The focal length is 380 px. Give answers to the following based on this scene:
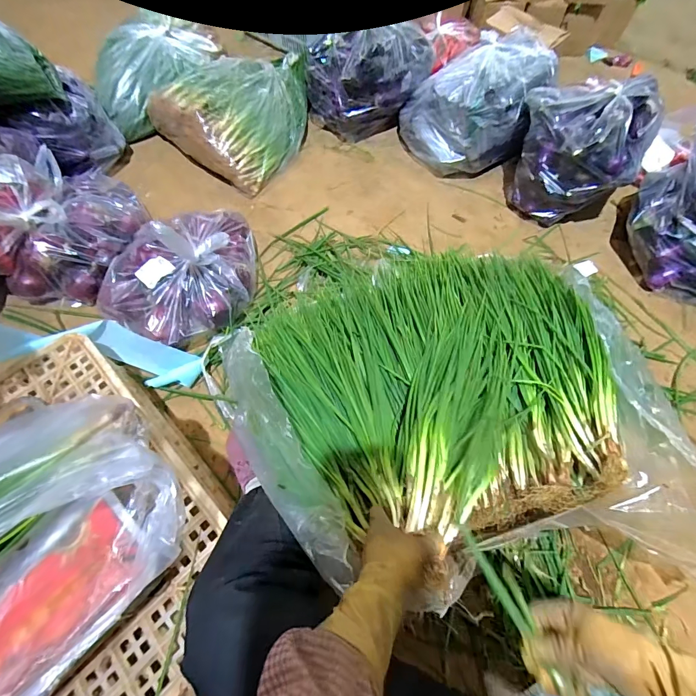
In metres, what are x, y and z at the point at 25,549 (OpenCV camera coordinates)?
(-0.358, 0.224, 0.420)

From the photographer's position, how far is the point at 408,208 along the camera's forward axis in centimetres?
111.3

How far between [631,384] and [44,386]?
982mm

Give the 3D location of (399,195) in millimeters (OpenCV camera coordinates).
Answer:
(155, -459, 1139)

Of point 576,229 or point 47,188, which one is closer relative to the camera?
point 47,188

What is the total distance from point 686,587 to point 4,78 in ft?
5.73

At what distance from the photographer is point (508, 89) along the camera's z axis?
3.318 ft

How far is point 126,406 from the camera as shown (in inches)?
19.54

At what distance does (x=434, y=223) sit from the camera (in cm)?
108.8

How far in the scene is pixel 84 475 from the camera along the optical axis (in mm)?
375

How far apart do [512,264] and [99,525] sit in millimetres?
816

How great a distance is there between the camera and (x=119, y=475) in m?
0.38

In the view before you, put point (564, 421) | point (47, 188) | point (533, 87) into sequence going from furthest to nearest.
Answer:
1. point (533, 87)
2. point (47, 188)
3. point (564, 421)

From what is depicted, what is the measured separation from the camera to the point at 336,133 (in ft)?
4.13

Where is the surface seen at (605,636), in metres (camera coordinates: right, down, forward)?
(0.231, 0.259, 0.339)

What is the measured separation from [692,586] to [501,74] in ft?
4.03

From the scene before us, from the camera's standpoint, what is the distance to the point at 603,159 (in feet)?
3.05

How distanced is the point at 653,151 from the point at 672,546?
113.7 centimetres

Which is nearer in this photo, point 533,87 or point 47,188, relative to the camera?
point 47,188

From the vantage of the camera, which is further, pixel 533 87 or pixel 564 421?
pixel 533 87

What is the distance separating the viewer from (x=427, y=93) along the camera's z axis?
3.608 feet

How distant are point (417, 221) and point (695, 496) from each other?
0.85m

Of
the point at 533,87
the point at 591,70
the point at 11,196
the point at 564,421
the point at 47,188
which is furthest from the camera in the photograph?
the point at 591,70
